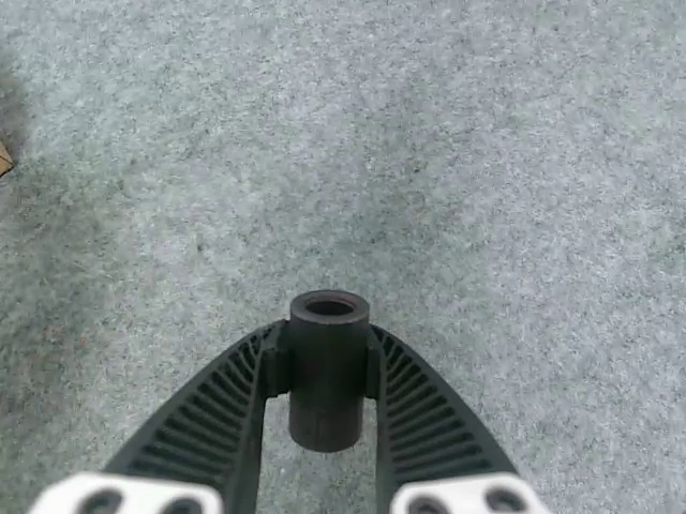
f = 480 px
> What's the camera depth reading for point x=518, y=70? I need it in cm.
The camera is 33.5 cm from point x=518, y=70.
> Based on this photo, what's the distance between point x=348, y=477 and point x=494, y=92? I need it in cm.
I get 25.9 cm.
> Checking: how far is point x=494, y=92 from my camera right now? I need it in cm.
It's roughly 32.9 cm from the lens.
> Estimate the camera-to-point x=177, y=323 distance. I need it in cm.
Looks like 28.6 cm.
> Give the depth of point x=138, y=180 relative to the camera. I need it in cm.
That's 31.6 cm.
